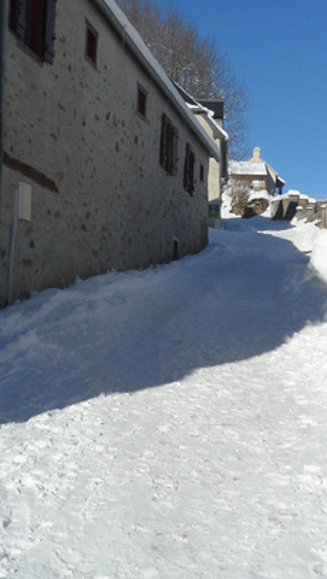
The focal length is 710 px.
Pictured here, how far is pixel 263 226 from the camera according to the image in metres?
35.3

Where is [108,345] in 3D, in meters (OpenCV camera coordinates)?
(-0.60, 0.61, 7.88)

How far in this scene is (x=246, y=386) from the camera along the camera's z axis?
261 inches

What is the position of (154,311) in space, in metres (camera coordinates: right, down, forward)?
(-0.13, 0.29, 9.89)

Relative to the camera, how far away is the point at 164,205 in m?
16.6

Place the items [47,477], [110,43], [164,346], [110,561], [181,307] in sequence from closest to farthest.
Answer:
1. [110,561]
2. [47,477]
3. [164,346]
4. [181,307]
5. [110,43]

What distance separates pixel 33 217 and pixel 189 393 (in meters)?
4.22

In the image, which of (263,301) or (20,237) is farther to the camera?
(263,301)

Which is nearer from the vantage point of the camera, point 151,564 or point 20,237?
point 151,564

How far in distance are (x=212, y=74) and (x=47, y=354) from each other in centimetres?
3374

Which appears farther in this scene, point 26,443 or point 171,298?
point 171,298

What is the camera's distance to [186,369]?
7170mm

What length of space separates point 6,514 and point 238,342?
499 centimetres

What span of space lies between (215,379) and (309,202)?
1283 inches

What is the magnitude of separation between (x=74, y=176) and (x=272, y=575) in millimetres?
8429

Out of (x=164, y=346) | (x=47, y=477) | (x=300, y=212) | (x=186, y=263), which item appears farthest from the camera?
(x=300, y=212)

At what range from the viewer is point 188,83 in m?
37.5

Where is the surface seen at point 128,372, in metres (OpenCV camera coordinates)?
(-0.33, 0.79, 6.92)

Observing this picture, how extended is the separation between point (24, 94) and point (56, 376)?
4315 millimetres

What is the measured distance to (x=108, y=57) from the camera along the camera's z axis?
12398 mm

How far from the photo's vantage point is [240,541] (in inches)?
144

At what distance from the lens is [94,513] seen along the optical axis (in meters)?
3.89

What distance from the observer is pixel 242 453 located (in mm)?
4924
